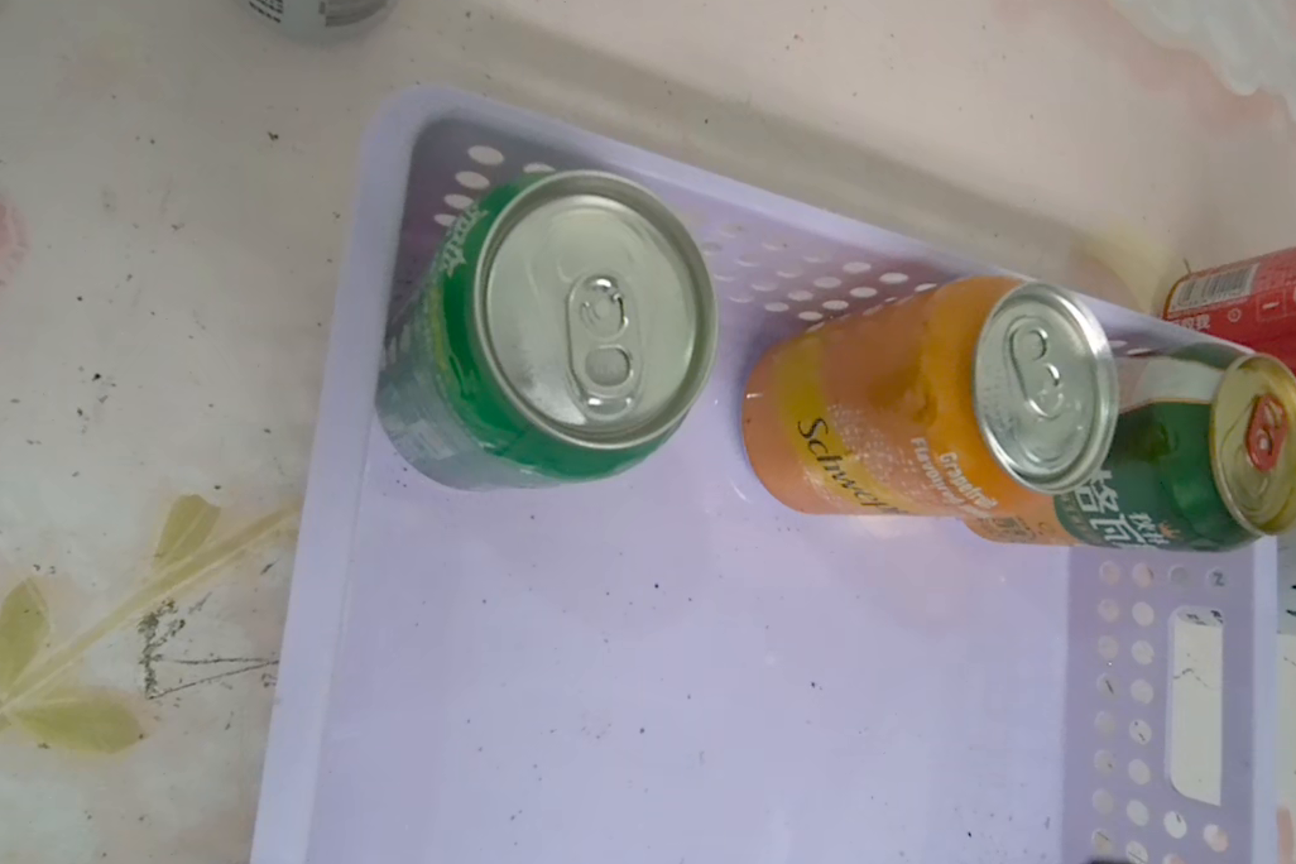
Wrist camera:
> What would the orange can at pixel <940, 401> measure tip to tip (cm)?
11.7 cm
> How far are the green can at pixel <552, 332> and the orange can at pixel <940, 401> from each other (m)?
0.110 m
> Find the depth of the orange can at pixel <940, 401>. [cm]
22.6 cm
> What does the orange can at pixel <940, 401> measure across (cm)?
6.0 cm
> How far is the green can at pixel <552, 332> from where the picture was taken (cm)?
17.4 cm
